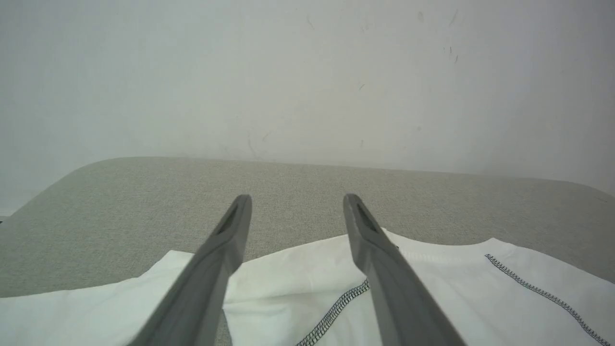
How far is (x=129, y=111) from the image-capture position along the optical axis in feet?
1.696

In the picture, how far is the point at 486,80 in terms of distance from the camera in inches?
19.47

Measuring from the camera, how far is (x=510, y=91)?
50.9 centimetres

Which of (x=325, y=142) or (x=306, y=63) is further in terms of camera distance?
(x=325, y=142)

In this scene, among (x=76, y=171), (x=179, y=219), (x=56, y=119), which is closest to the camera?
(x=179, y=219)

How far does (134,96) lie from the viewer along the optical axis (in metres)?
0.500

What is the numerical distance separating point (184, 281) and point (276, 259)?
0.607ft

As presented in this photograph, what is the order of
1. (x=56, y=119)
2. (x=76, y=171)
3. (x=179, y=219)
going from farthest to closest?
(x=56, y=119), (x=76, y=171), (x=179, y=219)

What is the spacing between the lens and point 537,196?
1.311 feet

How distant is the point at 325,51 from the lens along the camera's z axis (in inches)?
18.15

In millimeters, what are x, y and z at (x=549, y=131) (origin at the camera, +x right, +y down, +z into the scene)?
(610, -93, 564)

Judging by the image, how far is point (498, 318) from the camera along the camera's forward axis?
7.85 inches

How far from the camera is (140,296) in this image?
19.1cm

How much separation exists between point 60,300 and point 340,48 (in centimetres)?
51.7

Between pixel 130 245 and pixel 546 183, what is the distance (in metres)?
0.710

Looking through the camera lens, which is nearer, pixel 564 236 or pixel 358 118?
pixel 564 236

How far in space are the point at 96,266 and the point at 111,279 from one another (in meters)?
0.026

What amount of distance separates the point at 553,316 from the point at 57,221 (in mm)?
534

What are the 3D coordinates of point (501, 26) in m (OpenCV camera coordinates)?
(0.379, -0.275, 0.437)

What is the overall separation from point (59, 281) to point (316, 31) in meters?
0.496

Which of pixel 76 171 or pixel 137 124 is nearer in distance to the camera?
pixel 76 171

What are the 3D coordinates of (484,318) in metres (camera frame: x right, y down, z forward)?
(0.156, 0.131, 0.199)

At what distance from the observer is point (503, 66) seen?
47.9 centimetres
